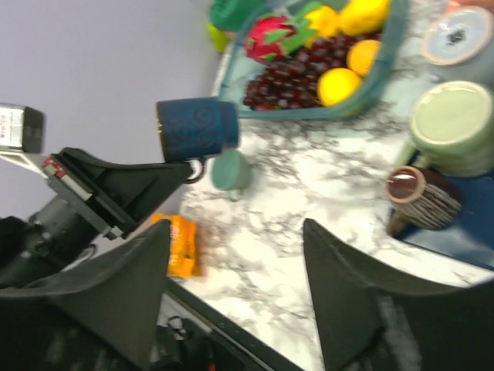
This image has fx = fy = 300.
Suppose someone nudged the blue mug farther from the gripper. In the camera's view, would it shift right or left?
(a) left
(b) right
a
Suppose someone nudged the blue mug closer to the gripper. In the camera's view, would it shift left or right?
(a) right
(b) left
a
